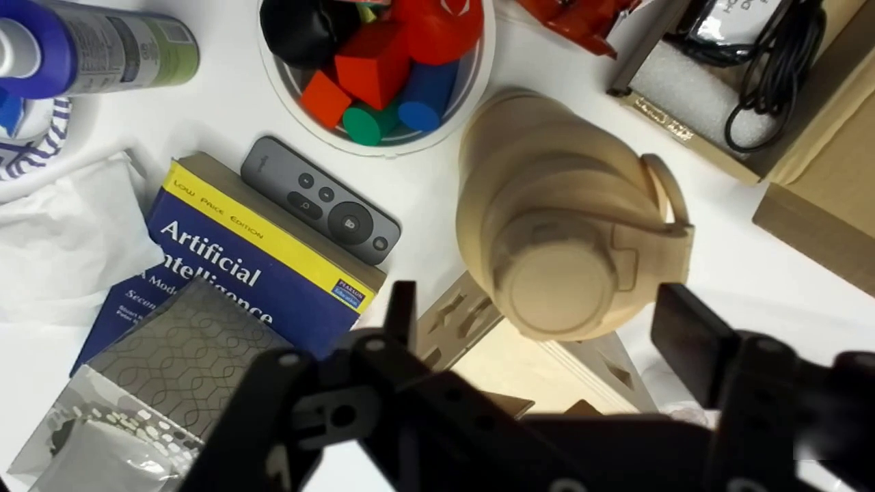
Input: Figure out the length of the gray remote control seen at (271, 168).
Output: 0.140 m or so.
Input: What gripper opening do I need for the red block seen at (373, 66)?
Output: Just about 0.045 m.
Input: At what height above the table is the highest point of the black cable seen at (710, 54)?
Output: It reaches 0.036 m.
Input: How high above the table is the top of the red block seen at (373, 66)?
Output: It reaches 0.088 m.
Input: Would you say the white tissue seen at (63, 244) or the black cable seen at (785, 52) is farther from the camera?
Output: The white tissue.
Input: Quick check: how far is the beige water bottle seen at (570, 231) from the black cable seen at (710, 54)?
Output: Just about 0.269 m.
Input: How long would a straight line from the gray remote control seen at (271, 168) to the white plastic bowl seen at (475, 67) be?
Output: 0.189 m or so.
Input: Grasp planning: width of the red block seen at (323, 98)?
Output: Around 0.029 m across.
